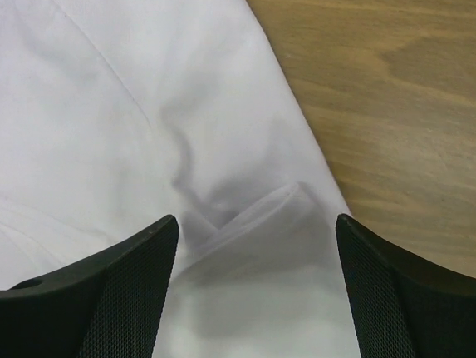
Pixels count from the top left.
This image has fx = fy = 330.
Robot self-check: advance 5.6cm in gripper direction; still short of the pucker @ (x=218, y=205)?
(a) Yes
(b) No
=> b
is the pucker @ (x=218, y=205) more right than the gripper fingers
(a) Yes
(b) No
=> b
